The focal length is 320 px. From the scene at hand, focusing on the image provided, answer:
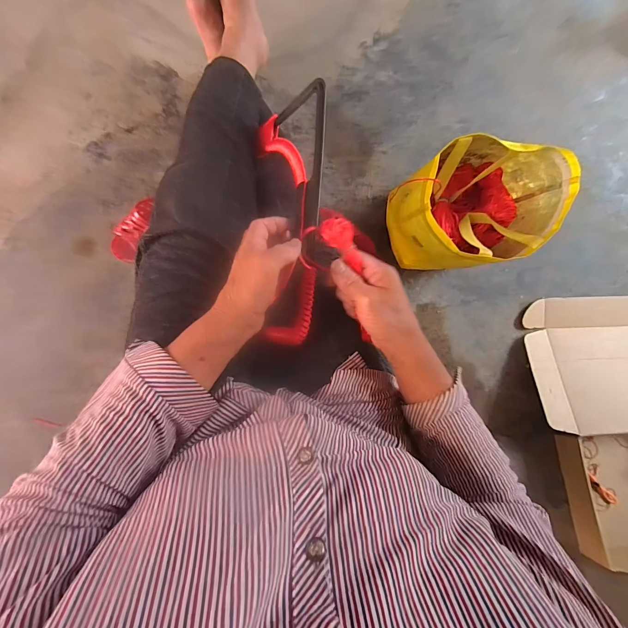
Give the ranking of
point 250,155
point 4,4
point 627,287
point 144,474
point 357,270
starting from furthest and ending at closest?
point 627,287
point 4,4
point 250,155
point 357,270
point 144,474

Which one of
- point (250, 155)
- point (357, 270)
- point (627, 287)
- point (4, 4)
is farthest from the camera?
point (627, 287)

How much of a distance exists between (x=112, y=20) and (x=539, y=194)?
0.951 m

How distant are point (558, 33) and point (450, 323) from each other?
2.431 feet

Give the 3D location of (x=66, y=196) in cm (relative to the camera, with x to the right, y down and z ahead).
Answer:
(-53.2, -25.2, 68.9)

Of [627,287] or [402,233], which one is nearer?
[402,233]

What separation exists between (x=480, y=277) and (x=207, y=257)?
68.9 cm

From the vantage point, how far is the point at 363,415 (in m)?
0.369

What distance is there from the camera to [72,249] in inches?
28.12

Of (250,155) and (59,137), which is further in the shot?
(59,137)

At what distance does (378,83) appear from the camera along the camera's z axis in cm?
74.5

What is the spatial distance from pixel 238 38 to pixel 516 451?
105.7 cm

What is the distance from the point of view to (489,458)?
1.121ft

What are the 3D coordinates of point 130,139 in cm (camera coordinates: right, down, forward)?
(-40.4, -38.6, 70.7)

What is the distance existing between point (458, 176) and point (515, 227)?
0.158 metres

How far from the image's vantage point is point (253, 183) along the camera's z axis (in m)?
0.460

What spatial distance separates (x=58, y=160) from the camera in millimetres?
708

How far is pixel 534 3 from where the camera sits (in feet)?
2.458

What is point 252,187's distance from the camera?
45.4cm

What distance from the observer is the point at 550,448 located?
0.795 m

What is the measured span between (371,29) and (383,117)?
0.194 metres

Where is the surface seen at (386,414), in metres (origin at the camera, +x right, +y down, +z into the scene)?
(0.087, 0.121, 0.383)
